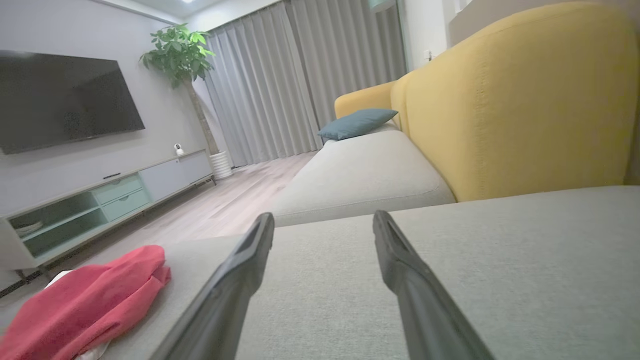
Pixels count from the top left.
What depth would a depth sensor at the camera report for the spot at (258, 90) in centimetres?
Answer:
Approximately 377 centimeters
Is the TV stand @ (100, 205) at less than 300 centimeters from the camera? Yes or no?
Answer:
Yes
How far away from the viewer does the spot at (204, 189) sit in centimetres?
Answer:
Approximately 315 centimeters
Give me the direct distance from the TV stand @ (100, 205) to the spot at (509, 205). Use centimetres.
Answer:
Approximately 256 centimeters
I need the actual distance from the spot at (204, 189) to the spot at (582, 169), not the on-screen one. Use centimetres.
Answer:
Approximately 335 centimeters
